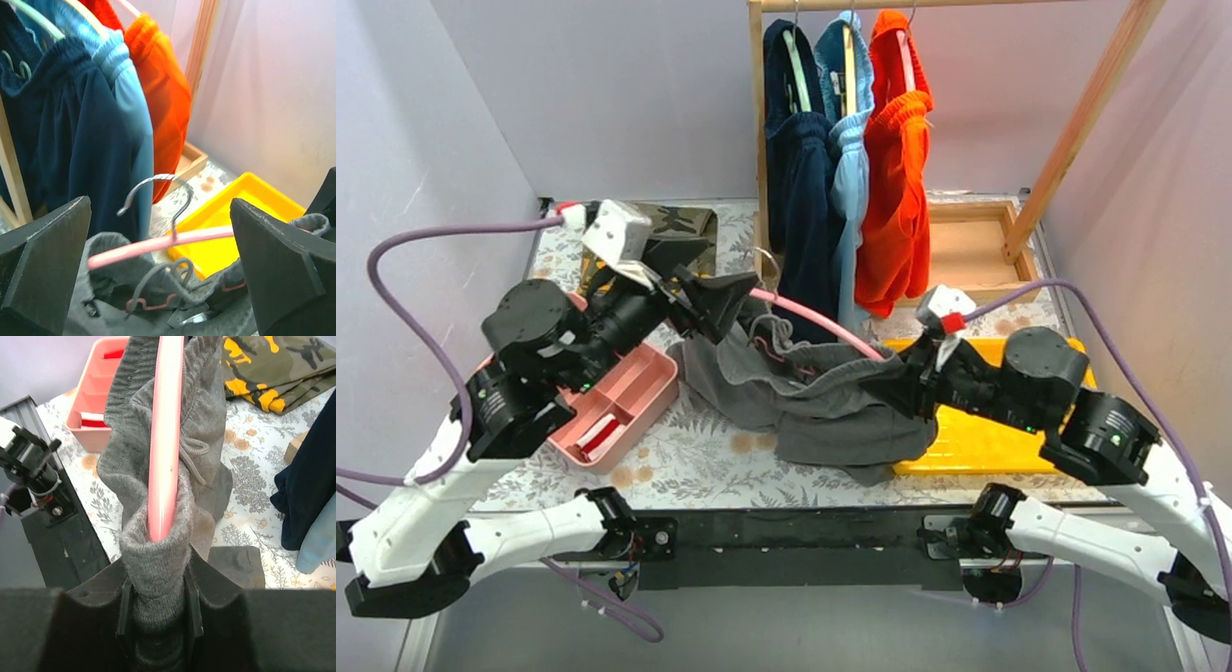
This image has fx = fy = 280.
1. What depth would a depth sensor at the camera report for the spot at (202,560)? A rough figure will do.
11 centimeters
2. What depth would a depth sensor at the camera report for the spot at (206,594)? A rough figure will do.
7 centimeters
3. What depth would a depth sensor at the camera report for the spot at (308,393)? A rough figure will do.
61 centimeters
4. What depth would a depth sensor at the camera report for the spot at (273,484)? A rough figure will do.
52 centimeters
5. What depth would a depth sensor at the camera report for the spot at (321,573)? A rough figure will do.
44 centimeters
